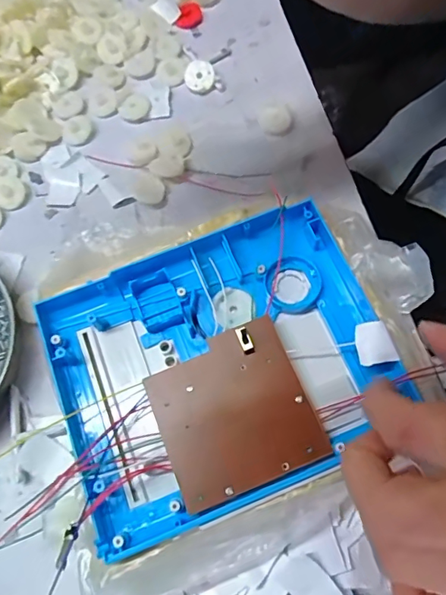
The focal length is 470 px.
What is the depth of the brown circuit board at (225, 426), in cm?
23.1
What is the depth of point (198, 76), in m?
0.351
